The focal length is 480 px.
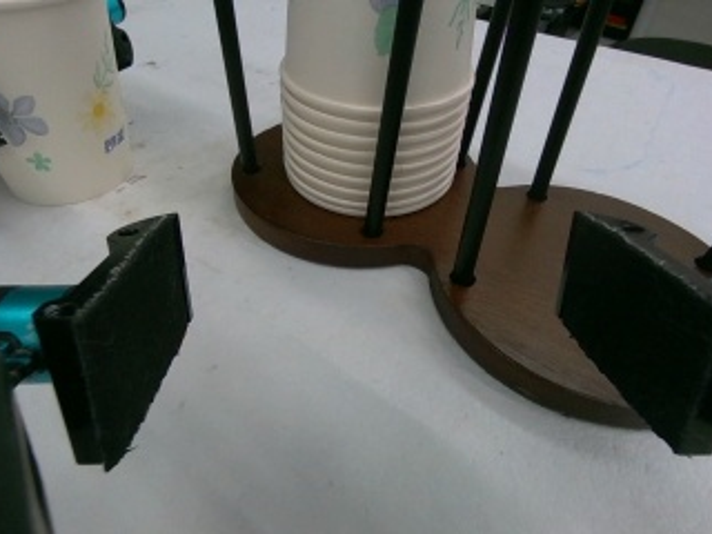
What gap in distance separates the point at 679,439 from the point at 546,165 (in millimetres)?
133

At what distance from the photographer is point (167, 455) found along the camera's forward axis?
0.409 ft

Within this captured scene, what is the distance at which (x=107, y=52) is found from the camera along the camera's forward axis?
18.2cm

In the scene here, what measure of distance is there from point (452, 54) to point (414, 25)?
0.032m

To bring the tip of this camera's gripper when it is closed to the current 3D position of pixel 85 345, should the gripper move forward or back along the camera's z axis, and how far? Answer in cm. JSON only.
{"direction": "back", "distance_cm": 4.9}

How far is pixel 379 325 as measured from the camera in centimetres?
16.1

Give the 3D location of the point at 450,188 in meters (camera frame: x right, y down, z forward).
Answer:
(0.039, -0.033, 0.203)

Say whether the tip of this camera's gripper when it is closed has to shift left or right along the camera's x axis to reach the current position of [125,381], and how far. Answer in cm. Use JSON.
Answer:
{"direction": "left", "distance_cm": 4.1}

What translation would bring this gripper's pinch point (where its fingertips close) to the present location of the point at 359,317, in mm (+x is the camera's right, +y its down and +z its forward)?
(-3, 8, 51)

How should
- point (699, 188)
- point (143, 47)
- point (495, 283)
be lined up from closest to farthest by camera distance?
point (495, 283) → point (699, 188) → point (143, 47)

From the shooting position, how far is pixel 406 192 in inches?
7.08

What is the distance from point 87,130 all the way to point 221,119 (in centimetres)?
8.8

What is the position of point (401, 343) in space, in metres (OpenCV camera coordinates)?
(0.015, 0.025, 0.156)

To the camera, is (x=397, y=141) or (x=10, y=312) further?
(x=397, y=141)

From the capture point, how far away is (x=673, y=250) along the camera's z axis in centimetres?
18.0

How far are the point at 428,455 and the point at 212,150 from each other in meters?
0.178

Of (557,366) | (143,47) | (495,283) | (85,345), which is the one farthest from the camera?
(143,47)

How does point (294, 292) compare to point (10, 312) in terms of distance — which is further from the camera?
point (294, 292)

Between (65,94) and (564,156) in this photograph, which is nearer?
(65,94)

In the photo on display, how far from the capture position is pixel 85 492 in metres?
0.116

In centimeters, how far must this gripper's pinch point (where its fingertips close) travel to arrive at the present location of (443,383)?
4.8

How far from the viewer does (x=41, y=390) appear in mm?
132

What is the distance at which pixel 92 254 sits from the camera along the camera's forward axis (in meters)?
0.178

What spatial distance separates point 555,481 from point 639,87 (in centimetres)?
29.1

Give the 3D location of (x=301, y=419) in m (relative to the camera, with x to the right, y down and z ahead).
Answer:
(-0.015, 0.043, 0.135)

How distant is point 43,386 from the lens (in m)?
0.133

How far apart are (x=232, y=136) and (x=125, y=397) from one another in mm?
197
